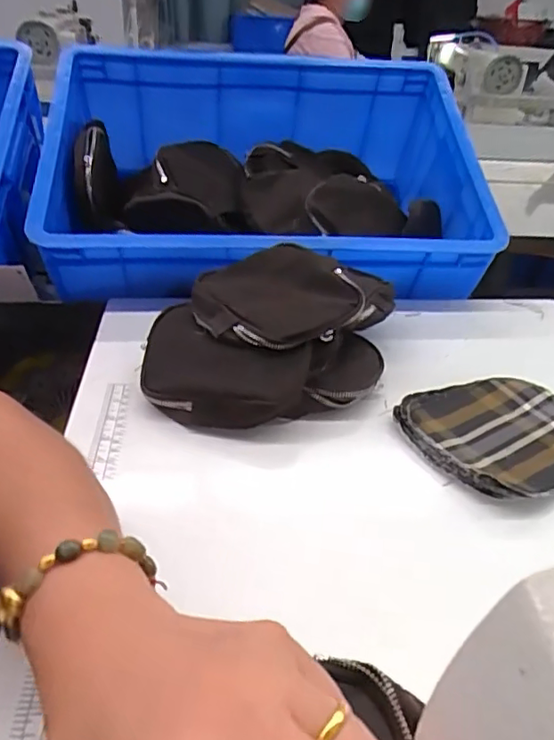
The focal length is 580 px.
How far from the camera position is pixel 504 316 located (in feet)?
2.141

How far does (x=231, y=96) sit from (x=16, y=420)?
1.805 ft

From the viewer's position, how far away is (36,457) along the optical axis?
33.5cm

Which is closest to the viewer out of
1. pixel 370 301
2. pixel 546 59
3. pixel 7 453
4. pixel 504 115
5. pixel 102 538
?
pixel 102 538

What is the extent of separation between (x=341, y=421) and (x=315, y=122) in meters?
0.522

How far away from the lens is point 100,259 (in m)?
0.596

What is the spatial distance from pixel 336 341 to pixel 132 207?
11.21 inches

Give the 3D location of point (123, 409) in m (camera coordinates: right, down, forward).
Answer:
(-0.128, 0.033, 0.481)

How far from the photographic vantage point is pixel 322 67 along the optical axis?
735 mm

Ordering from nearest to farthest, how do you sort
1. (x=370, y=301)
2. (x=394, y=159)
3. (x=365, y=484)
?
1. (x=365, y=484)
2. (x=370, y=301)
3. (x=394, y=159)

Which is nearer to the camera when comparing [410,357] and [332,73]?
[410,357]

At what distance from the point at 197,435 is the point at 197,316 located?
10.3 centimetres

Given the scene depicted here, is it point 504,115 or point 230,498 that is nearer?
point 230,498

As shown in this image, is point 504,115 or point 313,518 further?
point 504,115

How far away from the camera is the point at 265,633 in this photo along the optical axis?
0.698 feet

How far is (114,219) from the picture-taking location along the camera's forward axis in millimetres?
649

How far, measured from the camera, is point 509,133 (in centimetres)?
133.4

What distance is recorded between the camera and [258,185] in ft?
2.369

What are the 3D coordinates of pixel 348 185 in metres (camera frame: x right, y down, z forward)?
(0.090, -0.233, 0.728)

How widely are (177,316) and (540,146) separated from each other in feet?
3.824

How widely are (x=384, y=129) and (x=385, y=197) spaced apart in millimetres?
190

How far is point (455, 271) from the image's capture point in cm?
65.9

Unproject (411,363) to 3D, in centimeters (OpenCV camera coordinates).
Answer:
(13.1, -0.6, 55.9)
